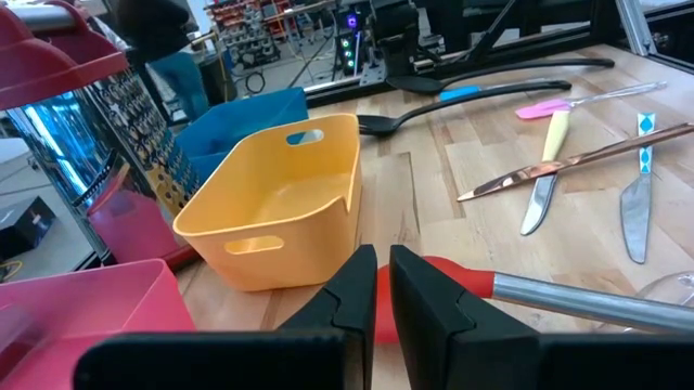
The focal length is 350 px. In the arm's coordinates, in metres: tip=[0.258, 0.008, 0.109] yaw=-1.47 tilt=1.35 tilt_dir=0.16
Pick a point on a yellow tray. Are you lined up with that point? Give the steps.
Yellow tray: at (297, 234)
Going straight down, the gripper lands: below the image
Offset right in the image ≈ -0.072 m
Offset up in the image ≈ 0.127 m
Image right, in the arm's axes = (cos(yaw), sin(yaw)) = (cos(-1.47), sin(-1.47)) = (0.101, -0.995)
Image up, in the arm's axes = (-sin(yaw), cos(yaw)) = (0.995, 0.101)
Move = offset right × image right + offset up × image up = -0.072 × (0.101, -0.995) + 0.127 × (0.995, 0.101) = (0.119, 0.084) m
New position = tip + move = (0.258, 0.008) + (0.119, 0.084) = (0.377, 0.092) m
Distance to move = √(0.119² + 0.084²) = 0.146 m
Lined up (within 0.02 m)? 0.146 ≥ 0.02, so no
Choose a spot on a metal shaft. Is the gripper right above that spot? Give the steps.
Metal shaft: at (569, 303)
Going straight down, the gripper lands: below the image
Offset right in the image ≈ 0.086 m
Offset up in the image ≈ 0.044 m
Image right, in the arm's axes = (cos(yaw), sin(yaw)) = (cos(-1.47), sin(-1.47)) = (0.101, -0.995)
Image up, in the arm's axes = (-sin(yaw), cos(yaw)) = (0.995, 0.101)
Move = offset right × image right + offset up × image up = 0.086 × (0.101, -0.995) + 0.044 × (0.995, 0.101) = (0.052, -0.081) m
New position = tip + move = (0.258, 0.008) + (0.052, -0.081) = (0.310, -0.073) m
Distance to move = √(0.052² + (-0.081)²) = 0.096 m
Lined up (within 0.02 m)? 0.096 ≥ 0.02, so no
